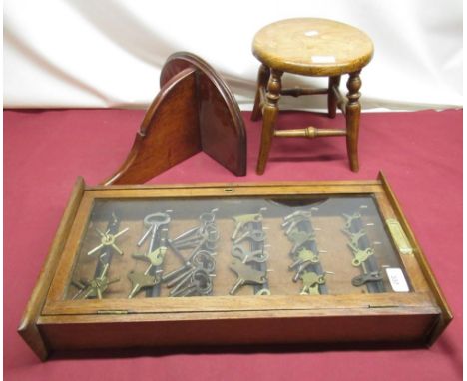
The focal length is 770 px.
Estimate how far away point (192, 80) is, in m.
1.441
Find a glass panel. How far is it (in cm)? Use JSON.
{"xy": [234, 249], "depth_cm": 120.7}
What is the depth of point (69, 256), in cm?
116.3
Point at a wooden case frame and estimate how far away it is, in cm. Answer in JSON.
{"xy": [231, 311], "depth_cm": 108.2}
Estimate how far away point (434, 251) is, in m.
1.340
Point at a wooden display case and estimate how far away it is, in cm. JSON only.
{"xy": [226, 245], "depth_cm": 121.7}
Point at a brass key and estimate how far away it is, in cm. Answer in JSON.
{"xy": [108, 241], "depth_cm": 121.2}
